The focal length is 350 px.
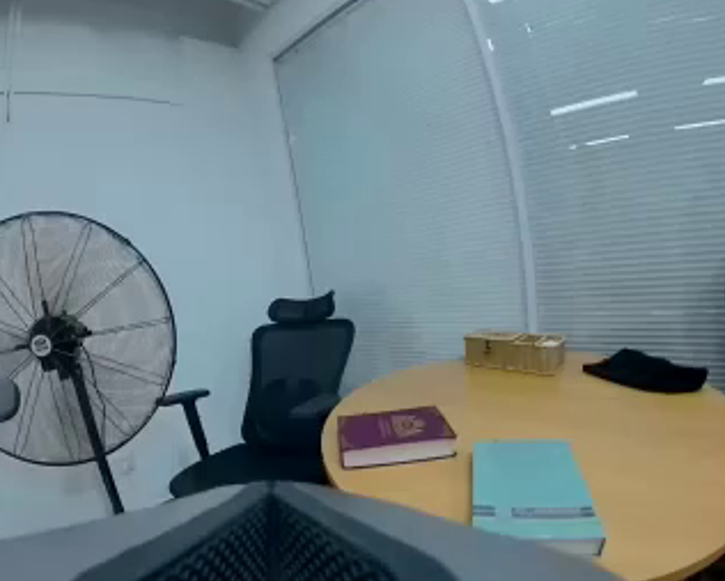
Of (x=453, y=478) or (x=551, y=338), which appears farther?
(x=551, y=338)

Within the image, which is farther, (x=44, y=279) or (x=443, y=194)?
(x=443, y=194)

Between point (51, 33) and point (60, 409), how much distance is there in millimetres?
1711

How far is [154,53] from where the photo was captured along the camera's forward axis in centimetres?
140.9

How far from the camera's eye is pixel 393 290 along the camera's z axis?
1551mm

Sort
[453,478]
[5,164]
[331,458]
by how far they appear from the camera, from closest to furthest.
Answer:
[453,478], [331,458], [5,164]

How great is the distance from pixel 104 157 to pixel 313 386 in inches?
53.90

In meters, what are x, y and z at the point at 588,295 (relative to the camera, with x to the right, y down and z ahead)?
(0.752, 0.008, 1.106)

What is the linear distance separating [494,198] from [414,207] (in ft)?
1.063

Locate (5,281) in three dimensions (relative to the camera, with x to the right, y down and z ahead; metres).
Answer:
(-1.001, -0.043, 0.665)

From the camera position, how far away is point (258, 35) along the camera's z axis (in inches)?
68.22

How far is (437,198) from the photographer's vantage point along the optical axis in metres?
1.371

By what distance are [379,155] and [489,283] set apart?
70.2 cm

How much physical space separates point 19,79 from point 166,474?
196.4cm

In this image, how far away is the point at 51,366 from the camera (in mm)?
734

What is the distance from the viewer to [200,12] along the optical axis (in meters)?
1.632

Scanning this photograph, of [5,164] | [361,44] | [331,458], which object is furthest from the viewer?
[361,44]

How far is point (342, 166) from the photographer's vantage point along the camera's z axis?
1599 mm

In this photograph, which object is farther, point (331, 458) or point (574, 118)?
point (574, 118)

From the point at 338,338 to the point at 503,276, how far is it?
2.243ft

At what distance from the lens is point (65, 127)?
1079mm

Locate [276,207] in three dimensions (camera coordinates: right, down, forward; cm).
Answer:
(-45.8, -45.8, 183.4)

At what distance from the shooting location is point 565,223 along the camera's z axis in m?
1.122
